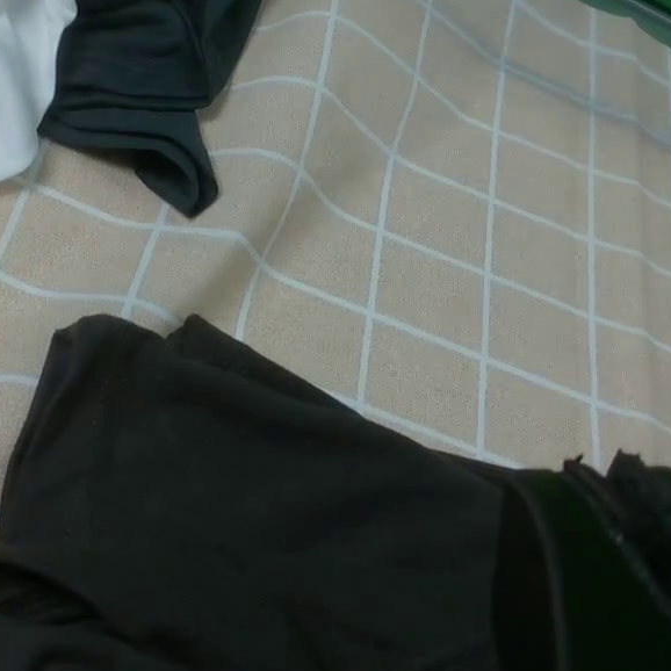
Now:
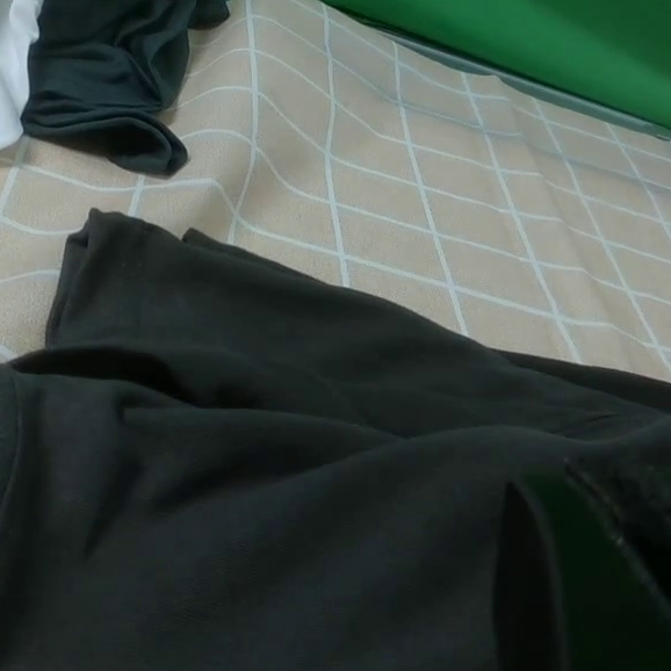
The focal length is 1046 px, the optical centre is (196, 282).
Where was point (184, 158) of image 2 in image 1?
[214, 194]
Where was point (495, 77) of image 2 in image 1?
[629, 17]
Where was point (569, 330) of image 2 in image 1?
[601, 421]
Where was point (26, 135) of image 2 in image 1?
[43, 147]
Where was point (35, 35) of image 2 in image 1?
[71, 15]
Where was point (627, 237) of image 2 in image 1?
out of view
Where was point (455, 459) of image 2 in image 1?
out of view
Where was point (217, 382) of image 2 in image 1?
[153, 623]
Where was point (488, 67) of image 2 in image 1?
out of view
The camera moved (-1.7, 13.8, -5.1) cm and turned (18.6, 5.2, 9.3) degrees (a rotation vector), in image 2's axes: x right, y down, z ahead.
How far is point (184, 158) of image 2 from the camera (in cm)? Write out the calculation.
Same point in image 1: (214, 194)
Lens distortion: small
Without the rotation = (214, 194) rotated by (-18.6, -5.2, -9.3) degrees = (131, 544)
Disparity in y = 544 - 158 = 386 px
Pixels from centre = 544 - 282 = 262 px
Depth = (focal length * move down - pixels from centre * move ahead) / disparity = (1046 * 13.8 - 262 * (-5.1)) / 386 = (14434.8 - (-1336.2)) / 386 = 15771 / 386 = 40.9 cm
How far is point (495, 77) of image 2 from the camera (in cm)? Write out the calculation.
Same point in image 1: (629, 17)
Lens distortion: small
Without the rotation = (629, 17) rotated by (-18.6, -5.2, -9.3) degrees = (490, 309)
Disparity in y = 309 - 77 = 232 px
Pixels from centre = 309 - 282 = 27 px
Depth = (focal length * move down - pixels from centre * move ahead) / disparity = (1046 * 13.8 - 27 * (-5.1)) / 232 = (14434.8 - (-137.7)) / 232 = 14572.5 / 232 = 62.8 cm
